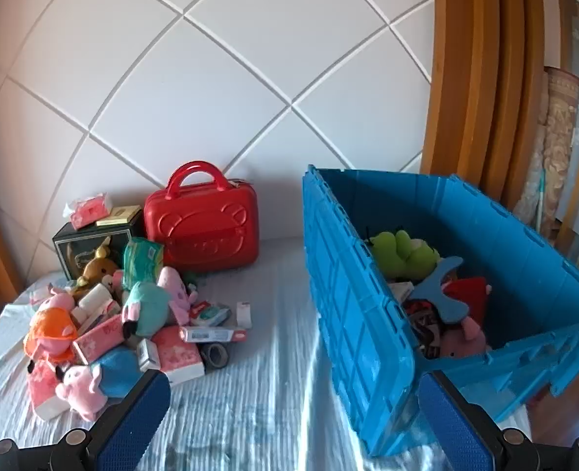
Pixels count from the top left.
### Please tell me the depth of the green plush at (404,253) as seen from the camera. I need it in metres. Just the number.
0.676

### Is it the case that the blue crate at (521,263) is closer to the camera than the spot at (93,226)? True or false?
true

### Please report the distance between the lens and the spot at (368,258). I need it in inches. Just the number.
12.8

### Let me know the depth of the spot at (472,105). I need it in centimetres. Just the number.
77.1

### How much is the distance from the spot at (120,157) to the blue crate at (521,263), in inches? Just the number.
40.7

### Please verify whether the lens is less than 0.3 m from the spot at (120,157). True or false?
false

